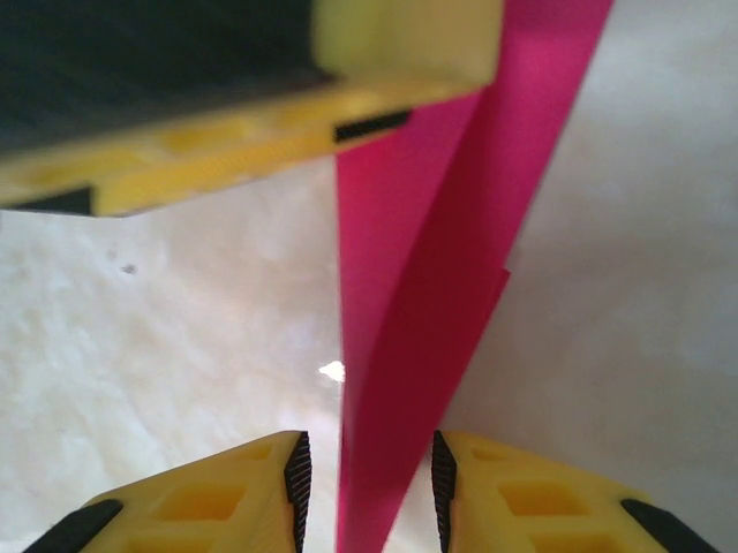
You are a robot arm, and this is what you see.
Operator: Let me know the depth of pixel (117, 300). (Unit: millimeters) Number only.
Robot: 155
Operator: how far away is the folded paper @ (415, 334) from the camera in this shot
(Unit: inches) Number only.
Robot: 4.1
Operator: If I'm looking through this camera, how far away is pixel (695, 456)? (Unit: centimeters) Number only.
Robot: 8.4
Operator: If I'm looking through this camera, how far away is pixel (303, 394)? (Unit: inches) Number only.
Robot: 4.8
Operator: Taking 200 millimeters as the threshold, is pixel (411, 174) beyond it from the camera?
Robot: no
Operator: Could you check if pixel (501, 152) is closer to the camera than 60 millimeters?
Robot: no
